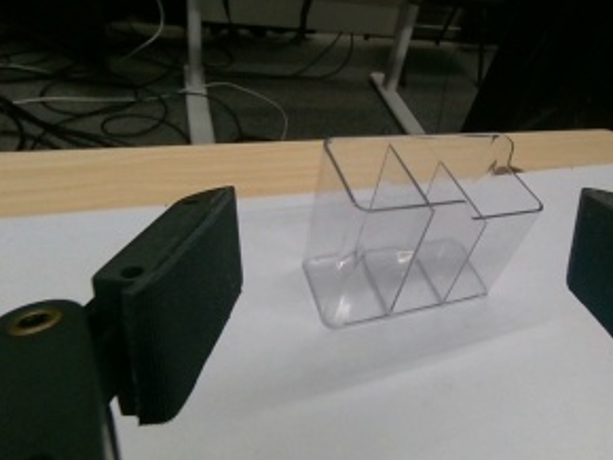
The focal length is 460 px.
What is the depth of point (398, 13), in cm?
162.6
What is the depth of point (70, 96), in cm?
143.2
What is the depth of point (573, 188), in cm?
46.7
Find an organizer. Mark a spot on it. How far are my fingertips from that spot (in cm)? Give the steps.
Where the fingertips would meet: at (417, 219), depth: about 11.2 cm
Organizer: at (428, 209), depth: about 24.2 cm
Ahead = object depth - fingertip depth = 24.2 - 11.2 = 13.0 cm
Right of the fingertips: about 1.7 cm
Down from the fingertips: about -0.3 cm
Distance = sqrt(ahead^2 + right^2 + down^2) = sqrt(13.0^2 + 1.7^2 + (-0.3)^2) = 13.1 cm
